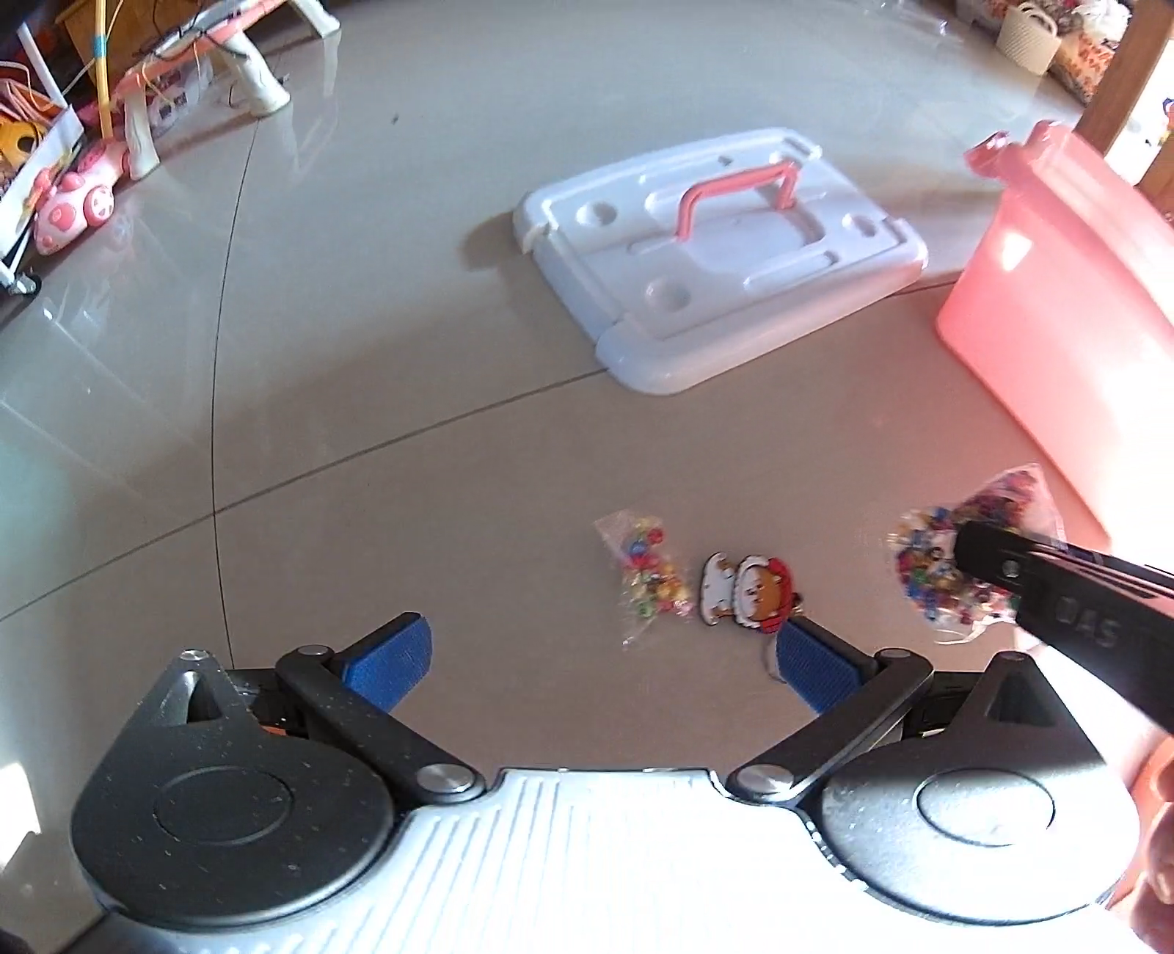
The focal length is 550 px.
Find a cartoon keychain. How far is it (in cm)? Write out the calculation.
Location: (756, 594)
Endpoints: (743, 626), (753, 555)
Span in pixels = √((753 - 743)² + (626 - 555)²) = 72 px
True span ≈ 3.5 cm
Distance from the camera = focal length × true span / span in pixels = 550 × 3.5 / 72 = 26.7 cm
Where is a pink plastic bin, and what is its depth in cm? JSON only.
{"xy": [1057, 359], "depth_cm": 23.7}
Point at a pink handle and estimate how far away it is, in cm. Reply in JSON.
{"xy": [784, 170], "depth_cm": 31.4}
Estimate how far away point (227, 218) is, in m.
0.386
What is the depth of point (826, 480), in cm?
28.5
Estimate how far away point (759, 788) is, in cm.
5.9
